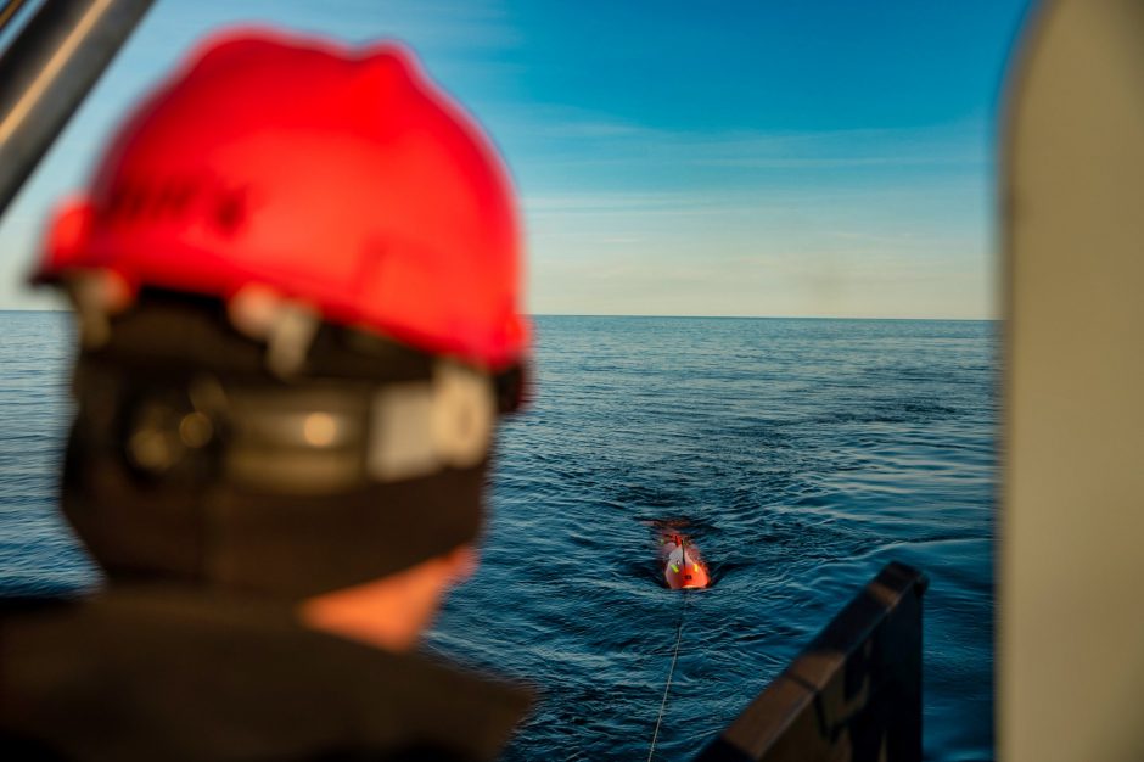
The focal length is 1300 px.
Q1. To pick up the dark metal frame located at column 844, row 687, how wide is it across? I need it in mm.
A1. 237 mm

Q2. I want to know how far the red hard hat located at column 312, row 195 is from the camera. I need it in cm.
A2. 73.2 cm

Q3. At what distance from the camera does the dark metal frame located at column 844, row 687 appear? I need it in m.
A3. 1.897 m

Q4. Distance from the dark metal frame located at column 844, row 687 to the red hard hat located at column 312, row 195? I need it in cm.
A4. 139.9 cm

